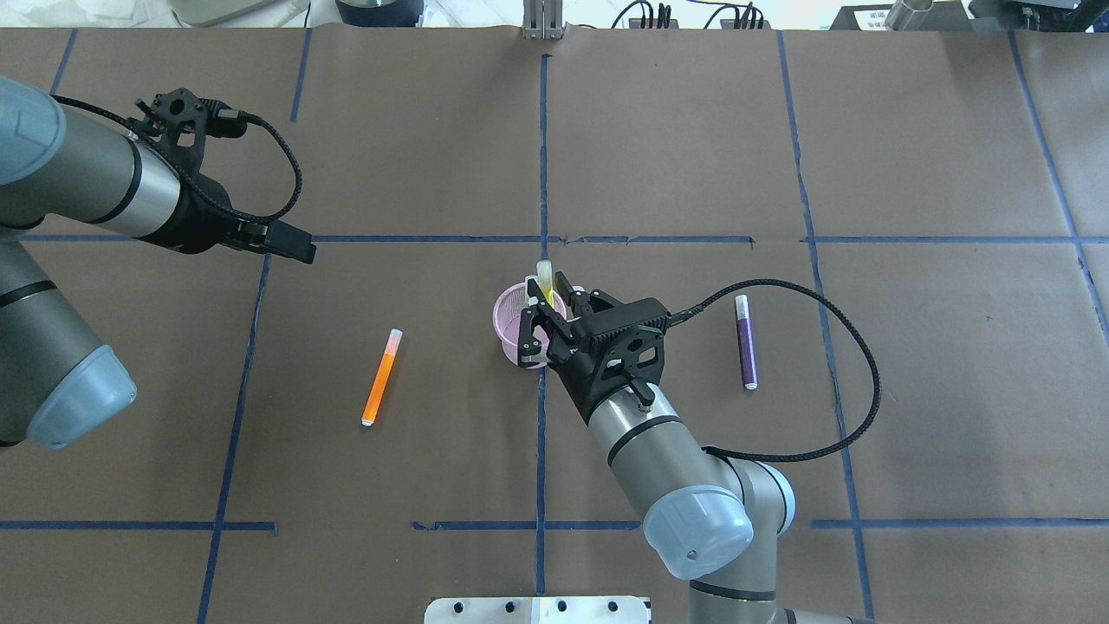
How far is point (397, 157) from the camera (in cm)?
94.2
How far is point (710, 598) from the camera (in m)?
0.527
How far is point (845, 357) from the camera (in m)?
0.832
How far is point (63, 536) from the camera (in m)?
0.742
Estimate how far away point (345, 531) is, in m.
0.752
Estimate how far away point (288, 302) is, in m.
0.857
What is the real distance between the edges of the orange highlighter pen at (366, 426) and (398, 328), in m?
0.138
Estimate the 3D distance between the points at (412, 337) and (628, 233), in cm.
34.7
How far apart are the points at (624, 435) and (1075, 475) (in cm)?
69.0
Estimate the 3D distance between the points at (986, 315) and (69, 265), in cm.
130.9
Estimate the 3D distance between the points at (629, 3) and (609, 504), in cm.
92.4
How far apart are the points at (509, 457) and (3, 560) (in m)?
0.620
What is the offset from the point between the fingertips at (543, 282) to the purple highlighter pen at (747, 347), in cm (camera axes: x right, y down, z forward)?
27.7, 8.1, 15.4
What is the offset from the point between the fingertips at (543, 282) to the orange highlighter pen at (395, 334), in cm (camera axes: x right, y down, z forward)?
-20.8, 6.4, 15.7
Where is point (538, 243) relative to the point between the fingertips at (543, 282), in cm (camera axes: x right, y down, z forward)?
-1.2, -6.9, 21.5
